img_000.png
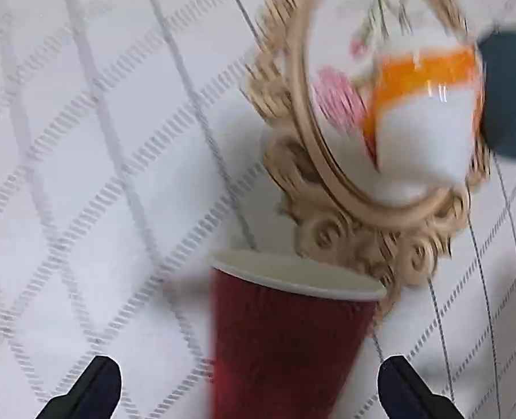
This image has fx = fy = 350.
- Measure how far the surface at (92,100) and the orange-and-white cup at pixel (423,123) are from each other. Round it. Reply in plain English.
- distance from the surface at (92,100) to the orange-and-white cup at pixel (423,123) is roughly 23 cm
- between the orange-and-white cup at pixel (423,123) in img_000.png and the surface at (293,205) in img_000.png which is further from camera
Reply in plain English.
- Comparing the orange-and-white cup at pixel (423,123) in img_000.png with the surface at (293,205) in img_000.png, the object at greater depth is the surface at (293,205) in img_000.png.
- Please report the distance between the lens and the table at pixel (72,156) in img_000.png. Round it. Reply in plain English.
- From the lens, the table at pixel (72,156) in img_000.png is about 24 cm away.
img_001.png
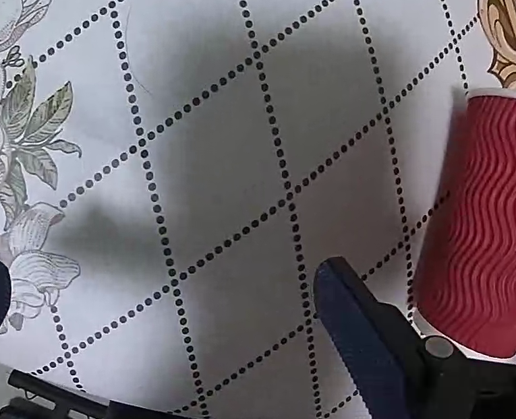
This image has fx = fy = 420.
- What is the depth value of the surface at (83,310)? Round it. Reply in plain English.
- Measured from the camera, the surface at (83,310) is 21 cm away.
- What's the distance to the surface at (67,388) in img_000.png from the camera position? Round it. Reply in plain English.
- The distance from the camera to the surface at (67,388) in img_000.png is 22 cm.
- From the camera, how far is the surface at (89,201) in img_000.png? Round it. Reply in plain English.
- Measured from the camera, the surface at (89,201) in img_000.png is 24 cm away.
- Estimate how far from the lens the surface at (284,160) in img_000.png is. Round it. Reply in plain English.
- The distance between the lens and the surface at (284,160) in img_000.png is 26 cm.
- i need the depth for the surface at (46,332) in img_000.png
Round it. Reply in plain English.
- The surface at (46,332) in img_000.png is at a depth of 22 cm.
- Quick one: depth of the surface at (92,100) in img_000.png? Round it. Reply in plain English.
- The distance between the lens and the surface at (92,100) in img_000.png is 24 cm.
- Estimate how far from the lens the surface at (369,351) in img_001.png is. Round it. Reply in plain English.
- In camera coordinates, the surface at (369,351) in img_001.png has a depth of 9 cm.
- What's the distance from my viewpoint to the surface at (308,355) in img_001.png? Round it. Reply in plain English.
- Seen from the camera, the surface at (308,355) in img_001.png lies at a depth of 24 cm.
